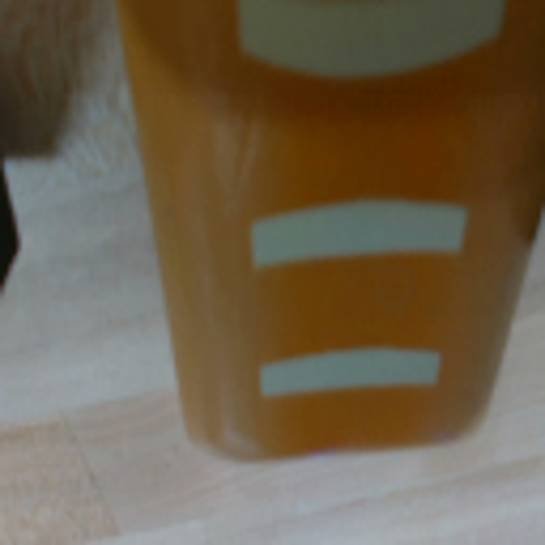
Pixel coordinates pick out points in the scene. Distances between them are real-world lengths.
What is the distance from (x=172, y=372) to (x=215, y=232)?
0.05 m

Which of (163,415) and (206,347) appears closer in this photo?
(206,347)

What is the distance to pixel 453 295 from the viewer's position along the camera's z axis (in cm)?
5.7

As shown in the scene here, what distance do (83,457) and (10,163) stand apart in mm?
56

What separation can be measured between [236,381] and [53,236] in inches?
1.54

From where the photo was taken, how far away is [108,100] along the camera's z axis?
73 mm

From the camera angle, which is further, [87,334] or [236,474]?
[236,474]

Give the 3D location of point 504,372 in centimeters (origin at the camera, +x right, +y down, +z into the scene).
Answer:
(4.6, 1.5, 10.6)

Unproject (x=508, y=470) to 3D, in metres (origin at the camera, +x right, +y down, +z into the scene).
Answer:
(0.055, 0.035, 0.124)

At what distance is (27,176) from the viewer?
7.9 cm

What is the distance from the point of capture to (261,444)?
0.07 meters

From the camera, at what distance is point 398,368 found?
0.06 m

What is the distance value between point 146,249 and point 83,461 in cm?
4.8

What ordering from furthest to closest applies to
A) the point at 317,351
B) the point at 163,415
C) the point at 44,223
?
1. the point at 163,415
2. the point at 44,223
3. the point at 317,351

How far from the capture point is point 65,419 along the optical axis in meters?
0.11

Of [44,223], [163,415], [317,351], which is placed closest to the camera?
[317,351]

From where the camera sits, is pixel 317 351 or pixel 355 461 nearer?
pixel 317 351

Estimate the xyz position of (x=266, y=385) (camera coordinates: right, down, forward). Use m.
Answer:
(-0.001, 0.011, 0.065)

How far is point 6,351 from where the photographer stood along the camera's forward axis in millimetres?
97

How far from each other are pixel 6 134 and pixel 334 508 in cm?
9.5

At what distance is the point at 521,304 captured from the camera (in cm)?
9.7

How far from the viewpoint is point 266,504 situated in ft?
0.42
